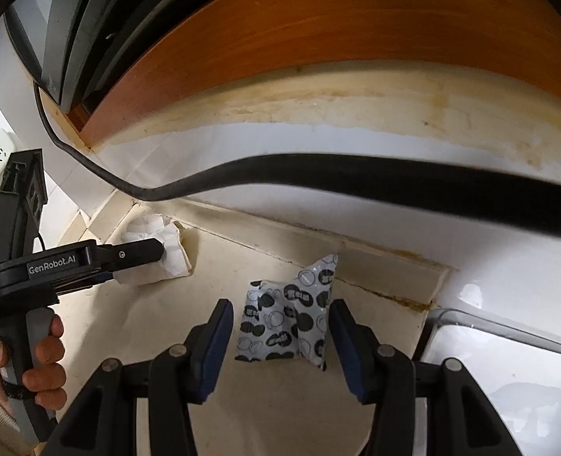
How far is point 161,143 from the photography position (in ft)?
0.40

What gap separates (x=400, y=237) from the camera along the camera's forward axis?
8.6cm

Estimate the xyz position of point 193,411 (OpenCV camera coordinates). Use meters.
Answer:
(-0.056, 0.117, 0.113)

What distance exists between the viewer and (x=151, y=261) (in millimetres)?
172

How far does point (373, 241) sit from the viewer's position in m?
0.10

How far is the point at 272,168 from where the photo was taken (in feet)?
0.15

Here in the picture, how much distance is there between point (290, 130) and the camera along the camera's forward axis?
6.9cm

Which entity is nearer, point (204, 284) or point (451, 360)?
point (451, 360)

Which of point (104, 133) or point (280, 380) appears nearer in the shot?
point (280, 380)

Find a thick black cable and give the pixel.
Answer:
[319, 172]

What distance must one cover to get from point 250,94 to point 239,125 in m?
0.02

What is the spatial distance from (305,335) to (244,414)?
0.207 ft

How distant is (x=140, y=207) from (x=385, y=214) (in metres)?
0.33

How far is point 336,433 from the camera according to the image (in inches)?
3.35

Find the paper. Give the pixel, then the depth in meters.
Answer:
(170, 250), 0.180 meters

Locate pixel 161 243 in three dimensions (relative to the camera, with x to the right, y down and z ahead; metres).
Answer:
(-0.096, 0.011, 0.177)

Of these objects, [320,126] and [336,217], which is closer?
[320,126]

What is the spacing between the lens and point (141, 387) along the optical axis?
5.9cm

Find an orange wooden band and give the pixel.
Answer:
(319, 31)

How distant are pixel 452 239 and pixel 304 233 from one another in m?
0.07
